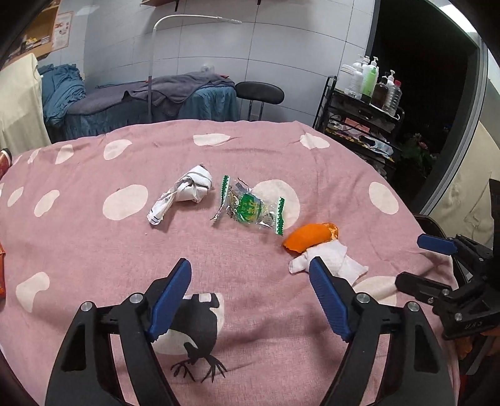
[request] What's the depth to the crumpled white paper wrapper? Tell me briefly.
[reply] I'd estimate 0.195 meters.
[request] How much is the width of the orange peel? Tell me briefly.
[reply] Around 0.028 meters across.
[request] Measure how far the crumpled white paper wrapper at pixel (183, 194) and the orange peel at pixel (308, 239) are from each other. Tell me briefly.
[reply] That's roughly 0.148 meters.
